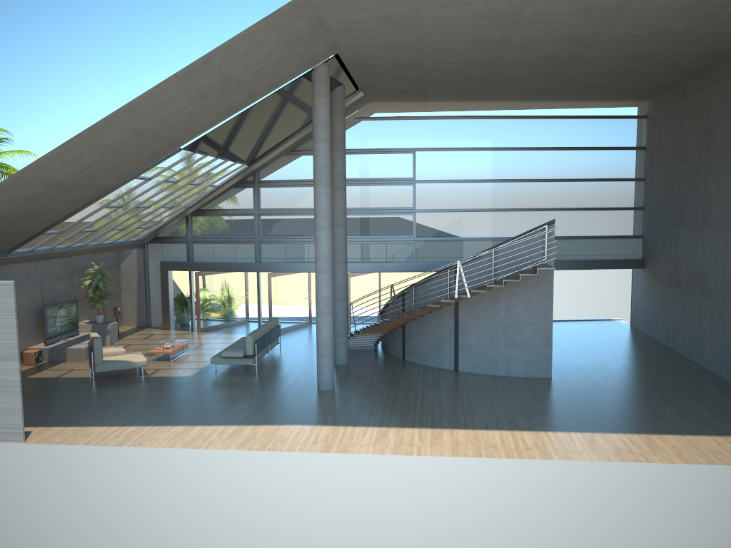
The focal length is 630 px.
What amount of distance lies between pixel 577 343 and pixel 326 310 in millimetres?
8475

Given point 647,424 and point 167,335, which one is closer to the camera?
point 647,424

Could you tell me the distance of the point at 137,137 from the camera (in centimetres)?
1162

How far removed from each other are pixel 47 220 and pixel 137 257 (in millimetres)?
8016

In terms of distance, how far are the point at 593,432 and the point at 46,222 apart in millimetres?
11801

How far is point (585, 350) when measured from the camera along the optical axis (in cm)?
1732

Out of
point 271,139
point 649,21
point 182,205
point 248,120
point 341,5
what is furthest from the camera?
point 182,205

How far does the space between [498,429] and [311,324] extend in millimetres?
11458

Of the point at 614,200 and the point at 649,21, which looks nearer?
the point at 649,21

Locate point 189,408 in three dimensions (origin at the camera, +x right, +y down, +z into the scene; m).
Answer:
(-3.49, 2.67, 12.56)

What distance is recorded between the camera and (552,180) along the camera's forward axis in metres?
19.6

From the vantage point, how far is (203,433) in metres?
11.1

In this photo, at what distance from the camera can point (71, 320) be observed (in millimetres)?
18039

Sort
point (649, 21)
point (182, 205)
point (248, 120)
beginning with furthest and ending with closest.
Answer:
point (182, 205) → point (248, 120) → point (649, 21)

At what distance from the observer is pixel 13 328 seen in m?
10.6

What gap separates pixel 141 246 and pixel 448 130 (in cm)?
1080

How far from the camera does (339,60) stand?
531 inches

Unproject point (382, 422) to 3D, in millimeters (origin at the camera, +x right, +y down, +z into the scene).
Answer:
(320, 2724, 11586)

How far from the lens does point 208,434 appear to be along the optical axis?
436 inches

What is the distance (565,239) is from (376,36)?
34.6ft

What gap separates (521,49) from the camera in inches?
510

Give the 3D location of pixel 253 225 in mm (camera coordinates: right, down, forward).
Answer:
(-3585, -1559, 20187)
